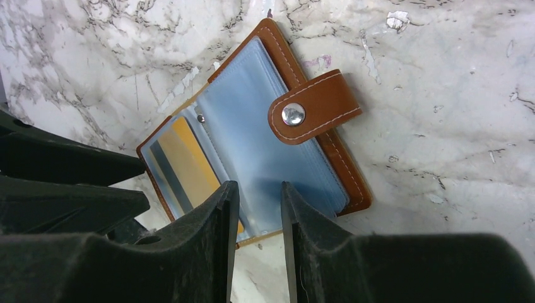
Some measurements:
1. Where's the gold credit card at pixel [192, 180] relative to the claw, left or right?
left
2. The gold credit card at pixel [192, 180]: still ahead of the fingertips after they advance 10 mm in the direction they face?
yes
